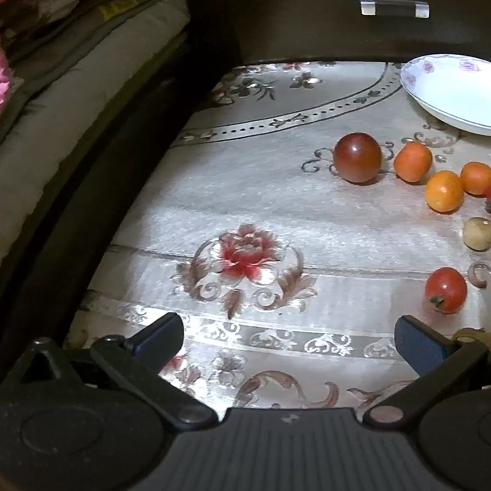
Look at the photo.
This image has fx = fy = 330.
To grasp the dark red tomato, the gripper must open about 4.0 cm.
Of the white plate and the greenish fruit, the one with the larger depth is the white plate.
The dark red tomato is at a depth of 24.7 cm.
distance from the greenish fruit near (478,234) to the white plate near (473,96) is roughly 22.9 cm
